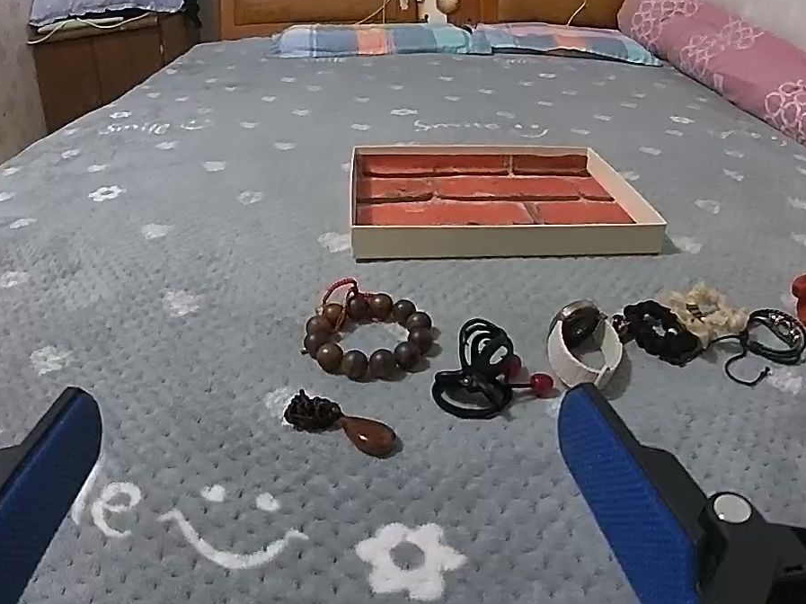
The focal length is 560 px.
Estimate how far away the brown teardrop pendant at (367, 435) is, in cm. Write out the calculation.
True size ≈ 3.8 cm
Endpoints: (339, 424), (395, 447)
Apparent size = sqrt((395 - 339)^2 + (447 - 424)^2) = 61 px
Distance from the camera = focal length * true size / apparent size = 560 * 3.8 / 61 = 34.9 cm
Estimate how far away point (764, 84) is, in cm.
99.1
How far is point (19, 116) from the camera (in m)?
1.91
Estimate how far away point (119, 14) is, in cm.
188.9
